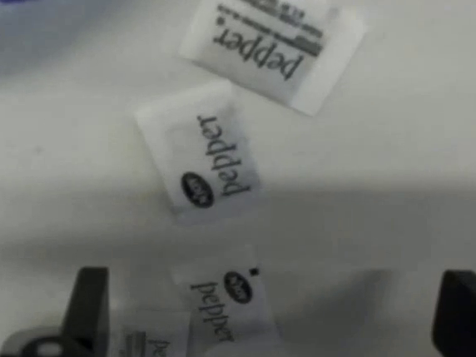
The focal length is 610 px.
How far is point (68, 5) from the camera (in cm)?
14.3
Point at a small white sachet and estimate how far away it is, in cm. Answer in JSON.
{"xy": [271, 36], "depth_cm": 14.6}
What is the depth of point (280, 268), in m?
0.181
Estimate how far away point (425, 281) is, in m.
0.183
